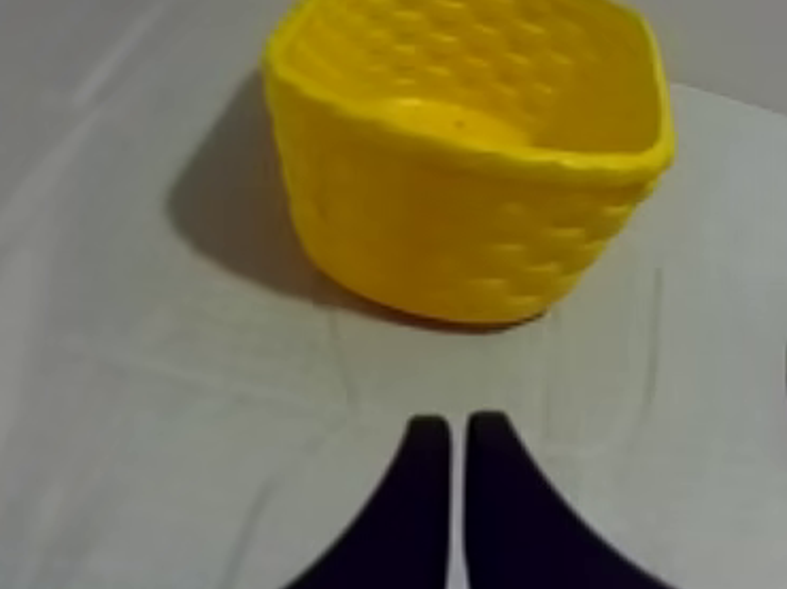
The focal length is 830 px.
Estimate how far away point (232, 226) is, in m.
0.43
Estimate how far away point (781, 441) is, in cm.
39.8
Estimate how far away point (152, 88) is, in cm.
51.3
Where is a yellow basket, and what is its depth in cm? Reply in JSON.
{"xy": [466, 88], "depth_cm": 55.4}
